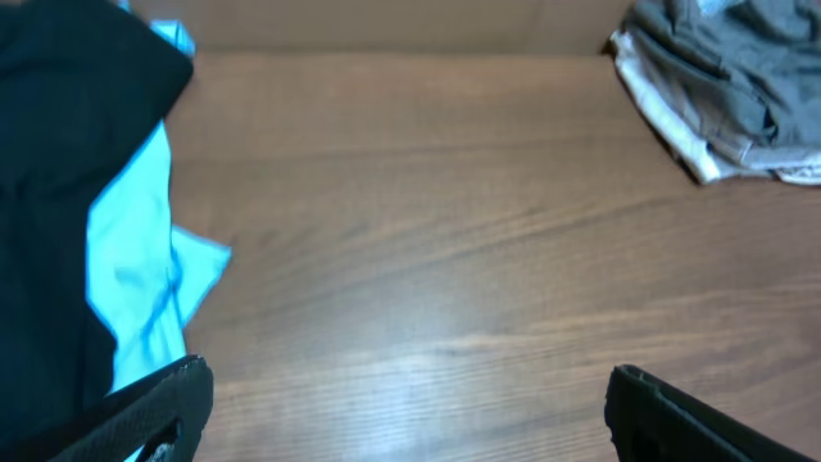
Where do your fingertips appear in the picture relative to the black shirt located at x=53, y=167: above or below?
below
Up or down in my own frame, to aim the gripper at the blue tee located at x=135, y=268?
down
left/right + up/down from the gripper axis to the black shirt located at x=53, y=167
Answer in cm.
29.4 cm to the left, 2.9 cm down
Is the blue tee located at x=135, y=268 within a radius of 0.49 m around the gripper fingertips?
yes
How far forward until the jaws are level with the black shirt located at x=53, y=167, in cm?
25.5 cm
